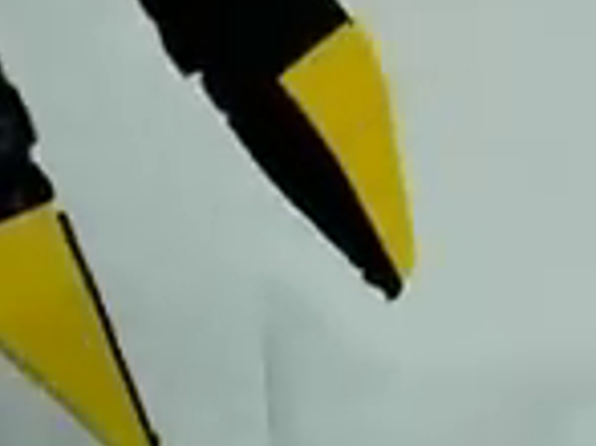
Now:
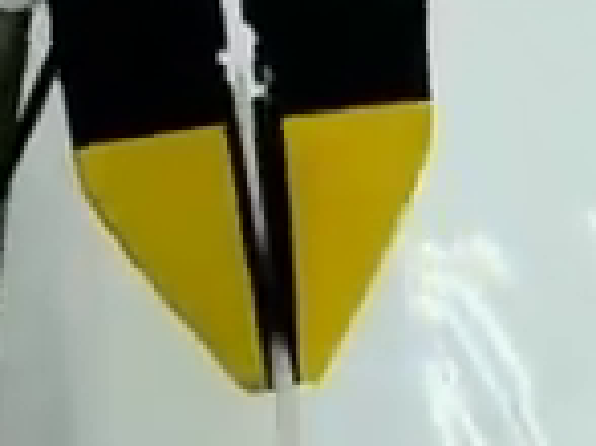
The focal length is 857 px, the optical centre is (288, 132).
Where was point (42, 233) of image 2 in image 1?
[10, 422]
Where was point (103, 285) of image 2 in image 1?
out of view
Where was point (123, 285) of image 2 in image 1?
out of view
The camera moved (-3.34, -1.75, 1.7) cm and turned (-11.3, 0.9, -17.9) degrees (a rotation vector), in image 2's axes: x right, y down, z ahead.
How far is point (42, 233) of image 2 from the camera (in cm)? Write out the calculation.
Same point in image 1: (10, 422)
Lens distortion: too large to triangulate
Estimated depth ≈ 21.9 cm
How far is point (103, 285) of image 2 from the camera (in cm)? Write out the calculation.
Same point in image 1: out of view, so can't triangulate
Estimated depth ≈ 21.4 cm
